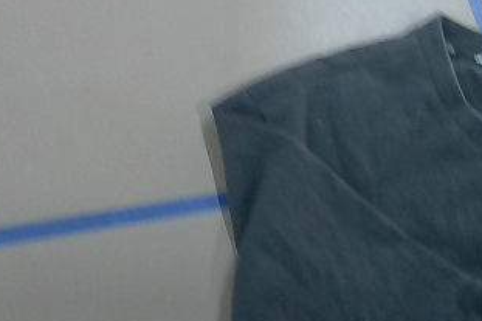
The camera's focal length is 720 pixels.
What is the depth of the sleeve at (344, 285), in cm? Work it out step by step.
Physical span: about 13.7 cm
Opposite edges: (235, 289), (478, 281)
Apparent span = sqrt((478 - 235)^2 + (289 - 281)^2) = 243 px
Depth = focal length * physical span / apparent span = 720 * 13.7 / 243 = 40.6 cm
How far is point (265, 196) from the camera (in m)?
0.411
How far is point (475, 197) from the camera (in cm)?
42.7
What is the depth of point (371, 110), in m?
0.440
